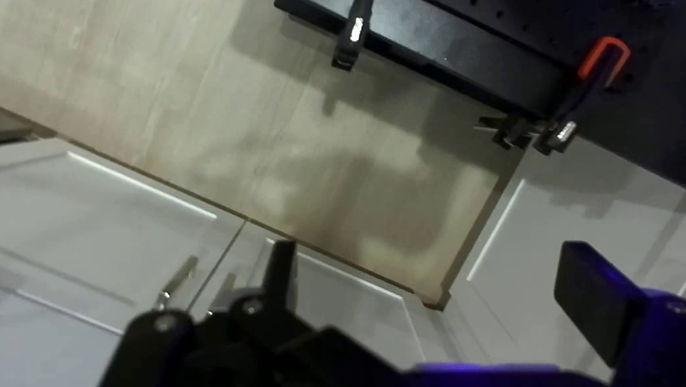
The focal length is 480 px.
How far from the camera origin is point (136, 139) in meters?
1.155

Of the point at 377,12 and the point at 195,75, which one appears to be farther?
the point at 195,75

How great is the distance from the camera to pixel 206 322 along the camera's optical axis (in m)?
0.117

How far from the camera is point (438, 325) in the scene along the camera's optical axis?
41.39 inches

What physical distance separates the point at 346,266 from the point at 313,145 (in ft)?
1.001

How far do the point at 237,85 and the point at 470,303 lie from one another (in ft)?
2.403

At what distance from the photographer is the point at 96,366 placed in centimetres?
47.1

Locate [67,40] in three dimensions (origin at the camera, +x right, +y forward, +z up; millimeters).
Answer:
(-631, 1111, 351)

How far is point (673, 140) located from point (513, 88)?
15.6 centimetres

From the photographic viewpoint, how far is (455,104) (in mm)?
1178

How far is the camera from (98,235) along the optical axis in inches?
28.63

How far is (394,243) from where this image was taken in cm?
123.5

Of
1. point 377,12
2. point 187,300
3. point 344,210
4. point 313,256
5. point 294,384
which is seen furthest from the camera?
point 344,210

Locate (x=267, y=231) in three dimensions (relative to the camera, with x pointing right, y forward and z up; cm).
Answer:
(-17.1, 109.6, -8.7)

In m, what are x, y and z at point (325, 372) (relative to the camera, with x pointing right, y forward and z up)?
(-0.003, 0.085, -0.032)

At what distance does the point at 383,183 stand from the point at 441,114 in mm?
218

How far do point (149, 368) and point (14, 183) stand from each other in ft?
2.712

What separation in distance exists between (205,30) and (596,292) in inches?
44.53

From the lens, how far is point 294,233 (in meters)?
1.223

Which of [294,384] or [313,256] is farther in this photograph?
[313,256]

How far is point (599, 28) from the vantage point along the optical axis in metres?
0.421

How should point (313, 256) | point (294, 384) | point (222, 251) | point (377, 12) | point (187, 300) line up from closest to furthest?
point (294, 384)
point (377, 12)
point (187, 300)
point (222, 251)
point (313, 256)

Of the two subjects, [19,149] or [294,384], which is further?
[19,149]
